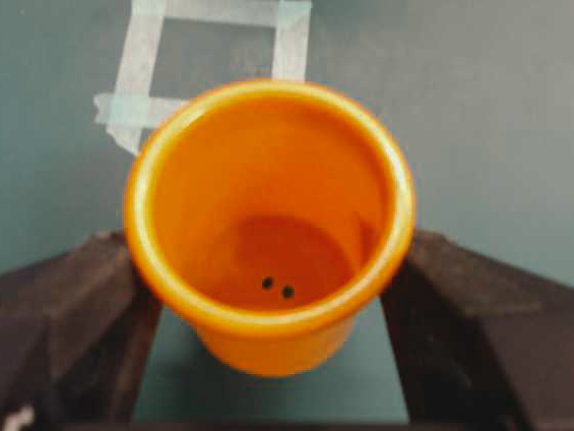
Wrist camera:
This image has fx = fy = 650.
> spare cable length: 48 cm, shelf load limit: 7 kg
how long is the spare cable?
48 cm
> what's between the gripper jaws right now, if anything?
An orange cup.
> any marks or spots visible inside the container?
Yes, there are two small dark spots near each other at the bottom.
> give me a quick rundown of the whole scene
An orange cup sits between two dark, blurry gripper fingers, tilted so its inside is visible. Behind it is a plain dark grey-green surface with strips of pale tape laid out in a rectangular outline.
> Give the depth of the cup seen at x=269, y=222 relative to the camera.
About 6.6 inches.
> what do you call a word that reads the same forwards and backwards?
A palindrome.
